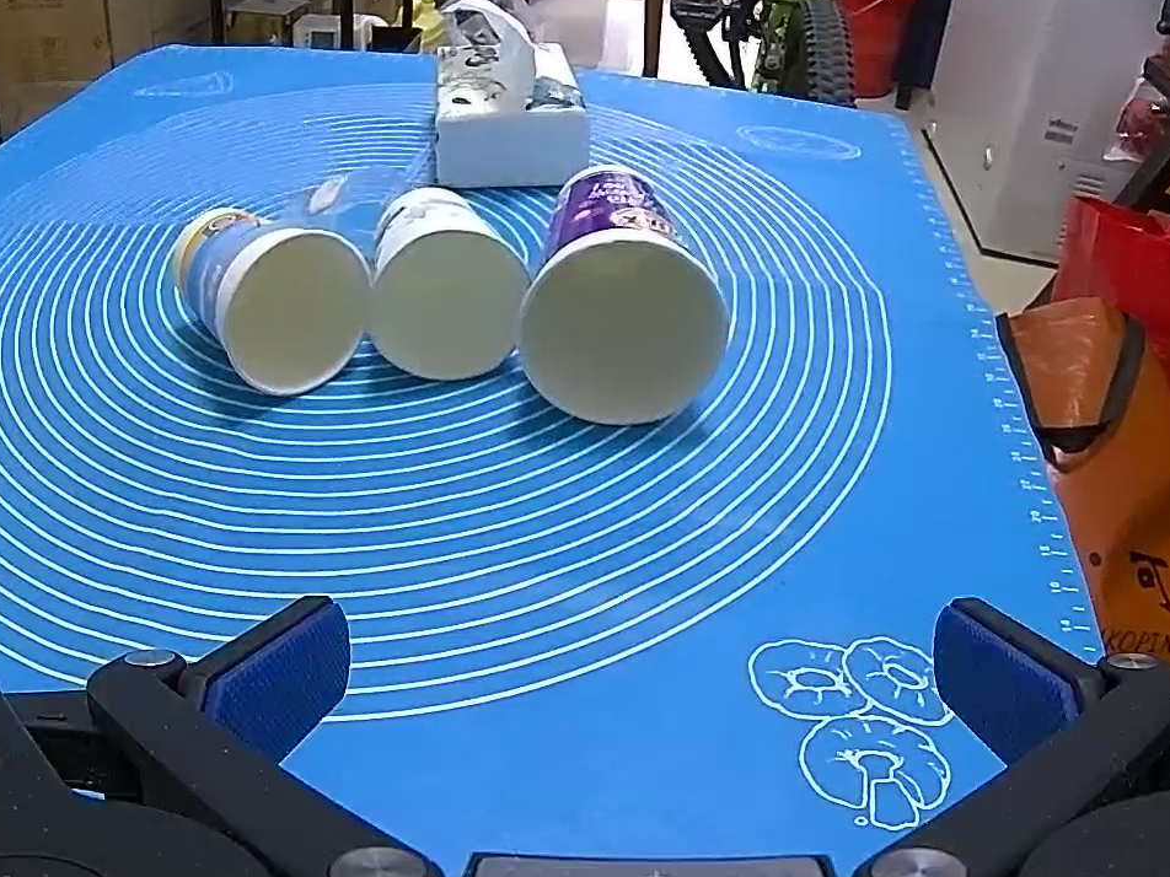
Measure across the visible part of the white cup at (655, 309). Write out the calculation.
Actual size ≈ 7.6 cm
Edges: (538, 273), (728, 332)
Size in the image = √((728 - 538)² + (332 - 273)²) = 199 px
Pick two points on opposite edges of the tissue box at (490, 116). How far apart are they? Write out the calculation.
Actual size ≈ 8.6 cm
Edges: (437, 117), (587, 115)
Size in the image = √((587 - 437)² + (117 - 115)²) = 150 px
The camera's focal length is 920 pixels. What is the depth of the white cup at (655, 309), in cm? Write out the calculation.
Distance from the camera = focal length × actual size / size in the image = 920 × 7.6 / 199 = 35.1 cm
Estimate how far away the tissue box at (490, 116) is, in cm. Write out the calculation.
Distance from the camera = focal length × actual size / size in the image = 920 × 8.6 / 150 = 52.7 cm
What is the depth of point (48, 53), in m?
0.866
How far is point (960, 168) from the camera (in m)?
1.708
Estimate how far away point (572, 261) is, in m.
0.334
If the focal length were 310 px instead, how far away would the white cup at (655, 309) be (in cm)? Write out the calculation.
Distance from the camera = focal length × actual size / size in the image = 310 × 7.6 / 199 = 11.8 cm
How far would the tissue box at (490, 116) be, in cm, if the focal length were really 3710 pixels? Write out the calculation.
Distance from the camera = focal length × actual size / size in the image = 3710 × 8.6 / 150 = 212.7 cm
